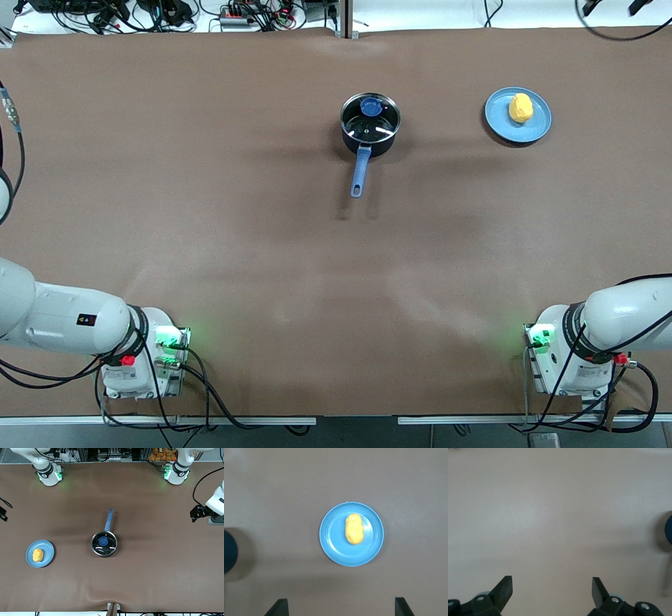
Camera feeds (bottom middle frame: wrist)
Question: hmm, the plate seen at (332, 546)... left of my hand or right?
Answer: left

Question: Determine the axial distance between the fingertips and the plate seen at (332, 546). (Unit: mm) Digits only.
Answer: 404

